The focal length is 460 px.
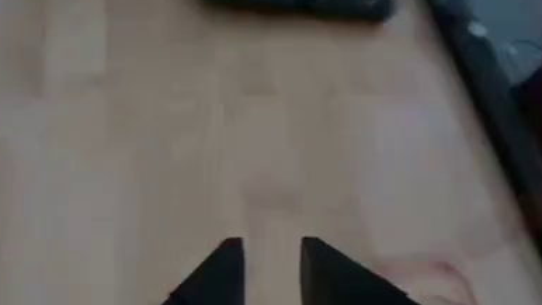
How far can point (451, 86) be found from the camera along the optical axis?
0.41 meters

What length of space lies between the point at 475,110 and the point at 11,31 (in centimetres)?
37.7

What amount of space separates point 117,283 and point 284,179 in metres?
0.13

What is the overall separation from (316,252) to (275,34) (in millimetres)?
318

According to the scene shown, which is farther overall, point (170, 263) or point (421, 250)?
point (421, 250)

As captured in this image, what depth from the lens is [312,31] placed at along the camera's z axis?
404 mm

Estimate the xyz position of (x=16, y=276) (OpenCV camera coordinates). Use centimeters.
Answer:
(-14.6, 7.1, 24.5)

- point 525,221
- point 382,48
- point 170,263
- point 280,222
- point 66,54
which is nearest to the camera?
point 170,263

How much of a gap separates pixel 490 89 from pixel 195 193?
26.1 cm

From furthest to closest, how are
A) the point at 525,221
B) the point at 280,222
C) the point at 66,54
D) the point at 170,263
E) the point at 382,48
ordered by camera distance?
the point at 382,48 → the point at 525,221 → the point at 66,54 → the point at 280,222 → the point at 170,263

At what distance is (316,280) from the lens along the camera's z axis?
0.291ft

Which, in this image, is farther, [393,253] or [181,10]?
[181,10]

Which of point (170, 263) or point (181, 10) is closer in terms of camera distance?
point (170, 263)

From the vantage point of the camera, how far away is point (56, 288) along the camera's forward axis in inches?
9.72

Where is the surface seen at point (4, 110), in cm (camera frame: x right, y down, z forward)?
(-18.0, -2.9, 29.4)

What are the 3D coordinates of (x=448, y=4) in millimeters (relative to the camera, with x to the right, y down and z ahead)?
(157, -131, 428)

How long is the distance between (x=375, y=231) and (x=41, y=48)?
0.902ft

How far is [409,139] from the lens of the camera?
14.56 inches

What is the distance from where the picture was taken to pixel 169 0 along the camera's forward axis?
0.38 metres

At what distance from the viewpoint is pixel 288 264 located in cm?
29.1

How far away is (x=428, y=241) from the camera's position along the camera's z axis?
0.33 m

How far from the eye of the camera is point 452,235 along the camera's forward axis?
1.100 ft

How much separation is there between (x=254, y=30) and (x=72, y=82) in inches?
6.10
